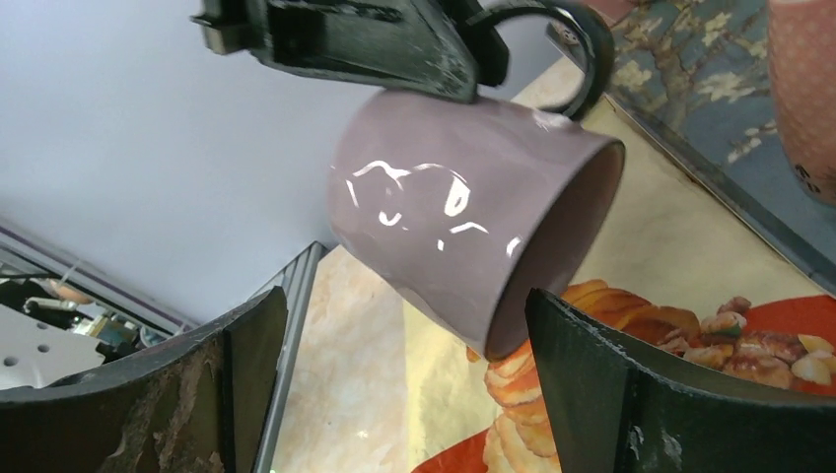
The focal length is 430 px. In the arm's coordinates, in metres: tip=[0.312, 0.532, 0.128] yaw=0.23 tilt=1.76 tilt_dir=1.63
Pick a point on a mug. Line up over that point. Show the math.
Mug: pixel (471, 186)
Going straight down, the gripper lands at: (406, 298)
Error right in the image ≈ 0.044 m
Error up in the image ≈ -0.001 m
Image right, in the arm's axes = (cos(yaw), sin(yaw)) = (cos(0.23), sin(0.23)) = (0.974, 0.228)
Image up, in the arm's axes = (-sin(yaw), cos(yaw)) = (-0.228, 0.974)
Move = error right × image right + error up × image up = 0.044 × (0.974, 0.228) + (-0.001) × (-0.228, 0.974) = (0.043, 0.009) m
Target = tip + move = (0.312, 0.532) + (0.043, 0.009) = (0.355, 0.541) m
Length of the move = √(0.043² + 0.009²) = 0.044 m
Lined up before the move (within 0.02 m)? 0.044 ≥ 0.02, so no
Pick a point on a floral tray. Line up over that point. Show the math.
Floral tray: pixel (689, 88)
Going straight down, the gripper lands at: (406, 298)
Error right in the image ≈ 0.149 m
Error up in the image ≈ 0.156 m
Image right, in the arm's axes = (cos(yaw), sin(yaw)) = (cos(0.23), sin(0.23)) = (0.974, 0.228)
Image up, in the arm's axes = (-sin(yaw), cos(yaw)) = (-0.228, 0.974)
Move = error right × image right + error up × image up = 0.149 × (0.974, 0.228) + 0.156 × (-0.228, 0.974) = (0.110, 0.186) m
Target = tip + move = (0.312, 0.532) + (0.110, 0.186) = (0.422, 0.718) m
Length of the move = √(0.110² + 0.186²) = 0.216 m
Lined up before the move (within 0.02 m)? 0.216 ≥ 0.02, so no
